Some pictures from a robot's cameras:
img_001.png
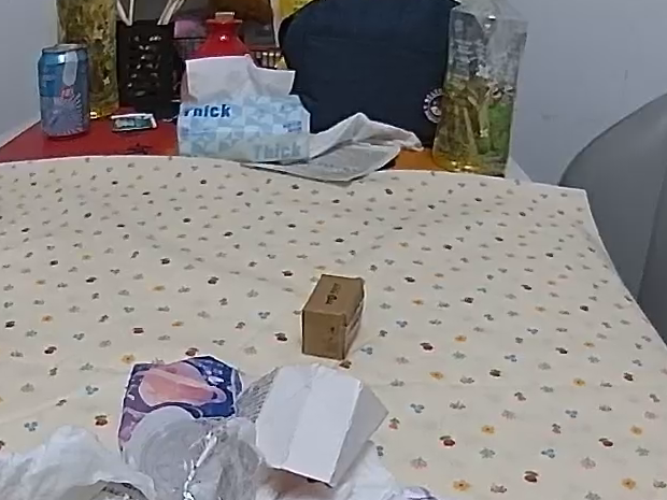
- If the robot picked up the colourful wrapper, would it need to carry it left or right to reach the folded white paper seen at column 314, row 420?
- Right
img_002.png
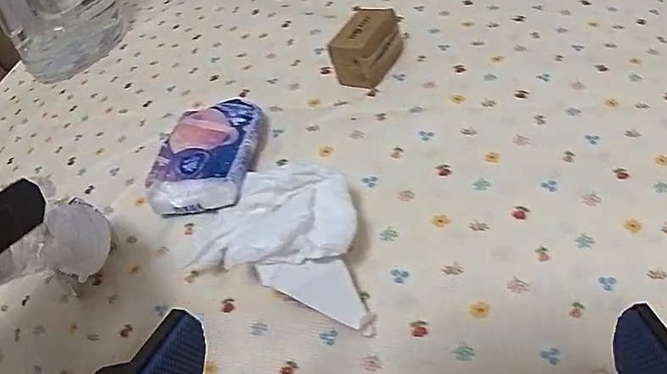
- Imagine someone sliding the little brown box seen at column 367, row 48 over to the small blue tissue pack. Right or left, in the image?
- Left
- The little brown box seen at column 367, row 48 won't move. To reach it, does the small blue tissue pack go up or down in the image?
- Up
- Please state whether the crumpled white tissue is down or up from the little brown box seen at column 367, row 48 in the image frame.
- Down
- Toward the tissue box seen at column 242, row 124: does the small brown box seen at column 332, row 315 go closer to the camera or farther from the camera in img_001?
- Farther
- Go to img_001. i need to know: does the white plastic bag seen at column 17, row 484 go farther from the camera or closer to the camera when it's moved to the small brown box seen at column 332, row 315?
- Farther
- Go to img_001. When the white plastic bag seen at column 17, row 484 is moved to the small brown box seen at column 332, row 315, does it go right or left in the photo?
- Right
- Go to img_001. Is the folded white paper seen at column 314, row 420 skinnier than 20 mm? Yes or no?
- No
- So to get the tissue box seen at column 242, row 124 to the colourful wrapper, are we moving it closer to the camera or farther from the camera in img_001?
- Closer
